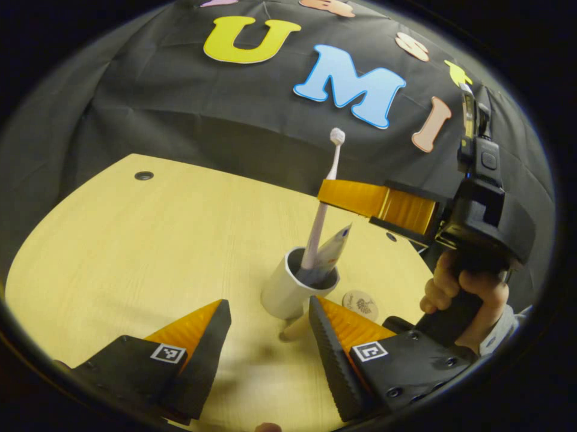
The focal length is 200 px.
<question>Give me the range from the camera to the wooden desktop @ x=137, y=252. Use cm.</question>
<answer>Measured from the camera, the wooden desktop @ x=137, y=252 is 26.2 cm away.</answer>
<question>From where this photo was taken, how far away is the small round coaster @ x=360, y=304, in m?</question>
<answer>The estimated depth of the small round coaster @ x=360, y=304 from the camera is 0.373 m.</answer>
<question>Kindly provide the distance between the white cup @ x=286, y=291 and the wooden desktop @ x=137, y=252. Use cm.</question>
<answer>Straight-line distance, the white cup @ x=286, y=291 to the wooden desktop @ x=137, y=252: 27.1 cm.</answer>
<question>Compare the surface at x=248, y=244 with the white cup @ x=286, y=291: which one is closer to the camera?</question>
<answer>From the camera's viewpoint, the closer of the surface at x=248, y=244 and the white cup @ x=286, y=291 is the white cup @ x=286, y=291.</answer>
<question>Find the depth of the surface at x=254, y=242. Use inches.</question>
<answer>From the lens, the surface at x=254, y=242 is about 16.6 in away.</answer>
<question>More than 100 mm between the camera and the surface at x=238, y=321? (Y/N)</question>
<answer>Y.</answer>
